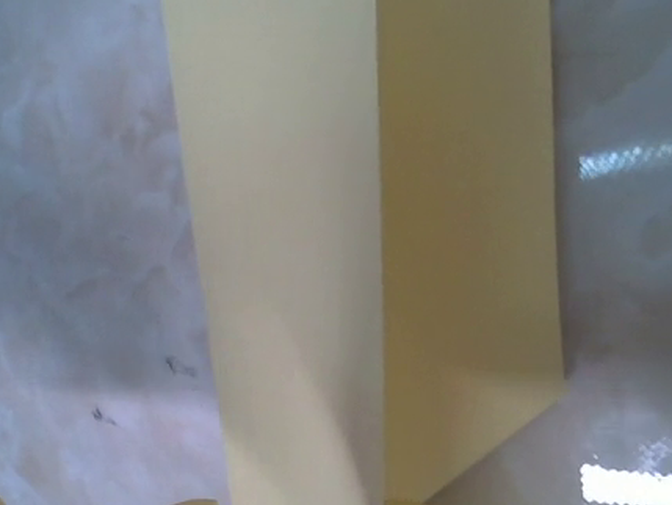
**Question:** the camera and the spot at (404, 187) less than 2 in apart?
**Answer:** no

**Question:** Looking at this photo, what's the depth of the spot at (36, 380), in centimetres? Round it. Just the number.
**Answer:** 22

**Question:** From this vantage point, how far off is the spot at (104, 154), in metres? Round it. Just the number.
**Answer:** 0.18

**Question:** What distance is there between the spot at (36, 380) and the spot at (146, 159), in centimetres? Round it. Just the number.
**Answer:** 11

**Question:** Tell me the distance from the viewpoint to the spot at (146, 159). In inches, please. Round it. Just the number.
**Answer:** 7

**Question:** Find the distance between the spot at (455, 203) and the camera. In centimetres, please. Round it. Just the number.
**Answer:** 10

